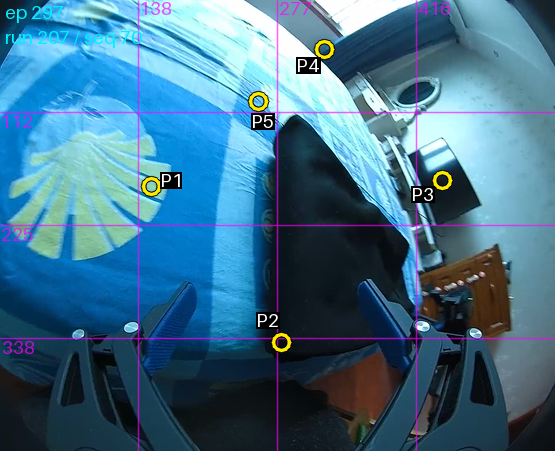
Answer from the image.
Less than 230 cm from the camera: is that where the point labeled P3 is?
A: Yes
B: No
A
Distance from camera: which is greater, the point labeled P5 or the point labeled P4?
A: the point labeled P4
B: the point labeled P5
A
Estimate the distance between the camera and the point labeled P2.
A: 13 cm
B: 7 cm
A
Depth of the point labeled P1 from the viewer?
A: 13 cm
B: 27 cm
A
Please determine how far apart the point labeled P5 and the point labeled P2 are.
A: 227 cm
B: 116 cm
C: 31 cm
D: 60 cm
C
